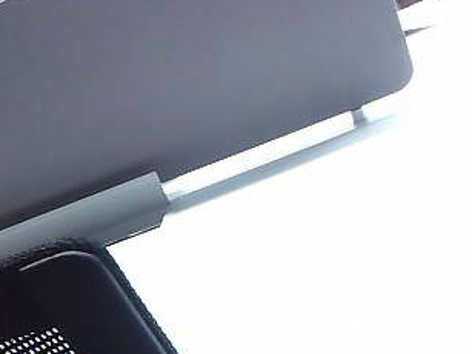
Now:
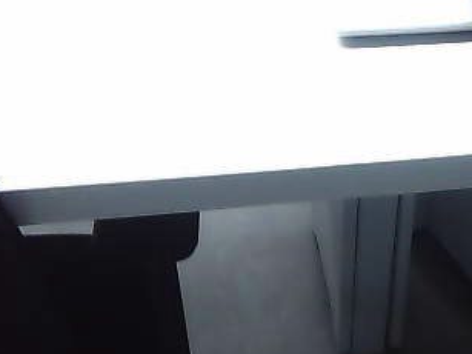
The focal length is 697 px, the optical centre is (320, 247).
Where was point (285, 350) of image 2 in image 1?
out of view
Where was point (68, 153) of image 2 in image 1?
out of view
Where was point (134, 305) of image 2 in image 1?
out of view
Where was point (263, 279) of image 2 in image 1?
out of view
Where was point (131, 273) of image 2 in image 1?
out of view
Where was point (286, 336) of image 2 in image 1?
out of view
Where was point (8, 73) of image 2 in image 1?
out of view
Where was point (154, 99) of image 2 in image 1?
out of view
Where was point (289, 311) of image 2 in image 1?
out of view
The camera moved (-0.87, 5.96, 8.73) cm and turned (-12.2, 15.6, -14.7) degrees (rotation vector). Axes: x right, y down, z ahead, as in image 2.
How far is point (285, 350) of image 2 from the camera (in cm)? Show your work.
Match in image 1: out of view, so can't triangulate
Estimated depth ≈ 146.2 cm
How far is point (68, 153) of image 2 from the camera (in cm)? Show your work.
Match in image 1: out of view, so can't triangulate
Estimated depth ≈ 42.4 cm
